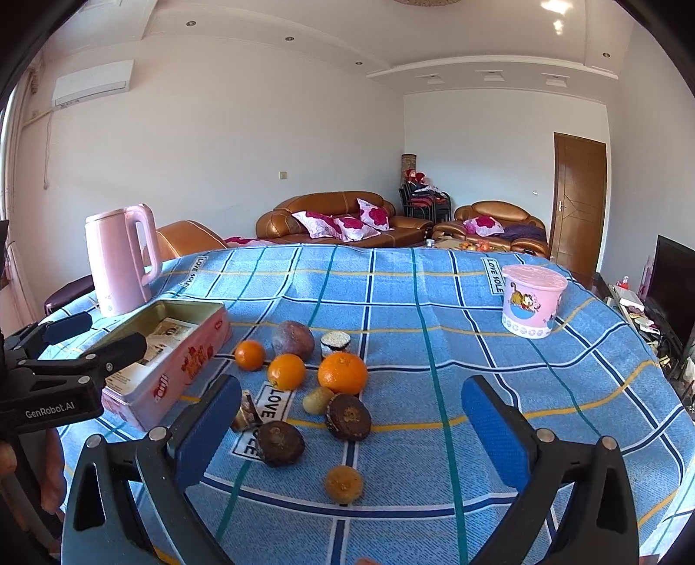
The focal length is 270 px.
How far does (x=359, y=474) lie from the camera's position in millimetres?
151

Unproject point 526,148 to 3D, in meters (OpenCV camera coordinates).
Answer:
(2.628, -2.244, 2.864)

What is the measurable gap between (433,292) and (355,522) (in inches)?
14.67

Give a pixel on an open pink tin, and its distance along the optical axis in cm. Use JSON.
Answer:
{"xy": [173, 382], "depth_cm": 22.3}

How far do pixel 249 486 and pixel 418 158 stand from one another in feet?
15.837

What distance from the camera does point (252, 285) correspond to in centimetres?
48.0

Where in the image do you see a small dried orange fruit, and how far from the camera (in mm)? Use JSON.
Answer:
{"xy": [343, 484], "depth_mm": 141}

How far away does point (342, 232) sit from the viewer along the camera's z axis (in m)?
2.565

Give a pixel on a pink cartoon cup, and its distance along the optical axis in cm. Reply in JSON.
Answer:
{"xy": [532, 300], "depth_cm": 29.3}

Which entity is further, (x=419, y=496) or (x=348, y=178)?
(x=348, y=178)

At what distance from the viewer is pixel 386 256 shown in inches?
19.76

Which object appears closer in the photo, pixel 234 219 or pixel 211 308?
pixel 211 308

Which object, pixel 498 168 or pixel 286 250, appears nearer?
pixel 286 250

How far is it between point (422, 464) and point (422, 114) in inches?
195.35

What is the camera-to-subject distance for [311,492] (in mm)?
150

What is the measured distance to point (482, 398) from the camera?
0.091 m

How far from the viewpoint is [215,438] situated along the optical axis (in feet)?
0.256

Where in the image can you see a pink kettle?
[119,261]

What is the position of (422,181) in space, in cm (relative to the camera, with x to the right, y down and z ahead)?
(117.1, -190.2, 392.3)

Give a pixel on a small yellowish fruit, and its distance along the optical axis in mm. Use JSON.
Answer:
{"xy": [318, 400], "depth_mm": 211}

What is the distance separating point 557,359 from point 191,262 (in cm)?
71.4

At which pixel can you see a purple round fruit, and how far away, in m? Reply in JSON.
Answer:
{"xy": [292, 340], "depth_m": 0.272}

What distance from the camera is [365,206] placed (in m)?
3.164
